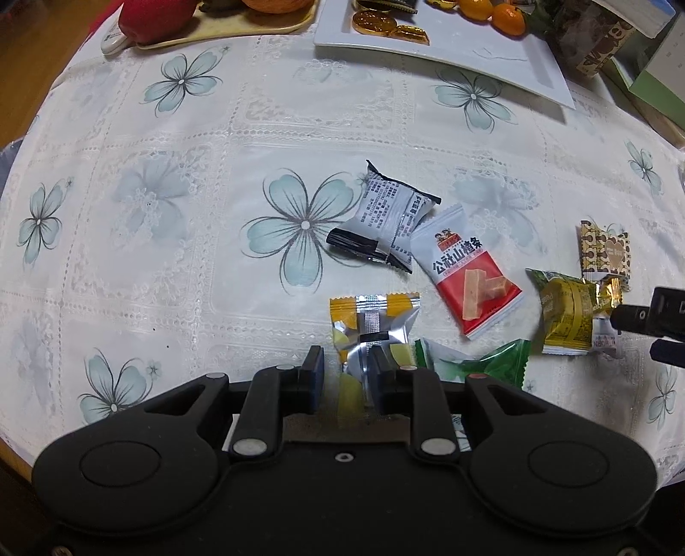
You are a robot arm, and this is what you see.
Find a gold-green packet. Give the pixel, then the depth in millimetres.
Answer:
(564, 316), 165 mm
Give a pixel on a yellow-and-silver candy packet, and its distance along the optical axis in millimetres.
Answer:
(372, 324), 177 mm
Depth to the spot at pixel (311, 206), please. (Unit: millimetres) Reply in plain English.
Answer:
About 198 mm from the camera.
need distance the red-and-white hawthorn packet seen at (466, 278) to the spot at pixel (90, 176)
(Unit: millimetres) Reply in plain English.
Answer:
About 296 mm.
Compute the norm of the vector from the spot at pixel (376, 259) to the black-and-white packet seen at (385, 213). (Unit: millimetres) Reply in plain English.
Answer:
Around 28 mm.
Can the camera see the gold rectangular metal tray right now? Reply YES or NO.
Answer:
NO
